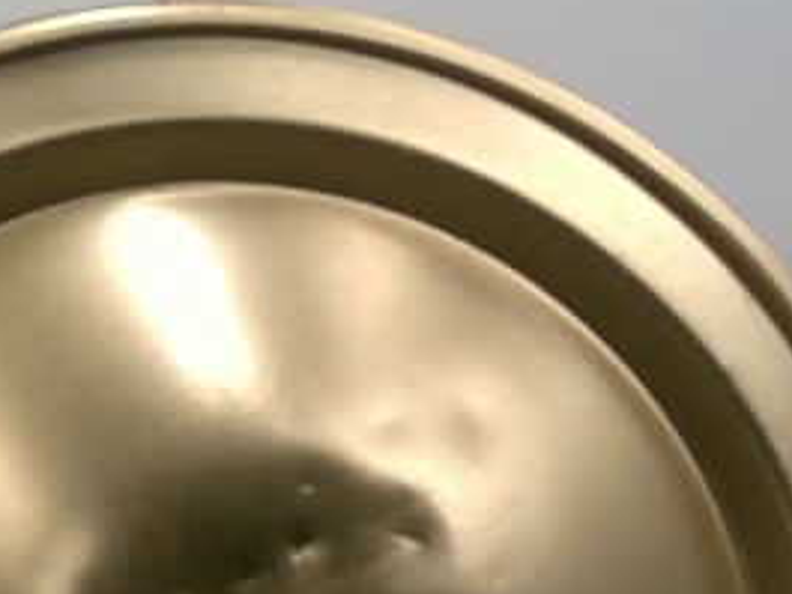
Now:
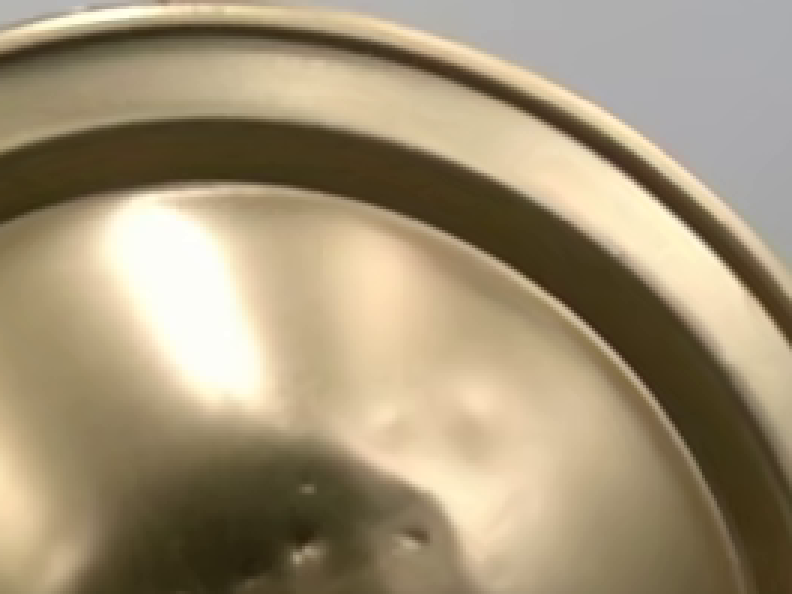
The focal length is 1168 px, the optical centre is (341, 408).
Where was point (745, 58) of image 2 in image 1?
[774, 123]
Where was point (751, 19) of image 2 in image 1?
[779, 85]
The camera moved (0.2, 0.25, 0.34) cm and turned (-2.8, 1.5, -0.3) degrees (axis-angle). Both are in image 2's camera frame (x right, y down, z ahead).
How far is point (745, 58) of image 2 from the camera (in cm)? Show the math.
Match in image 1: (774, 123)
Lens distortion: small
Corrected for the turn = (774, 123) rotated by (2.8, -1.5, 0.3) degrees = (747, 67)
Parallax in y = 67 - 58 = 9 px, too small to triangulate
Depth by eye: about 41.1 cm
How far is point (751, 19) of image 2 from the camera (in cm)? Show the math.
Match in image 1: (779, 85)
Lens distortion: small
Corrected for the turn = (779, 85) rotated by (2.8, -1.5, 0.3) degrees = (752, 28)
Parallax in y = 28 - 19 = 9 px, too small to triangulate
Depth by eye: about 40.9 cm
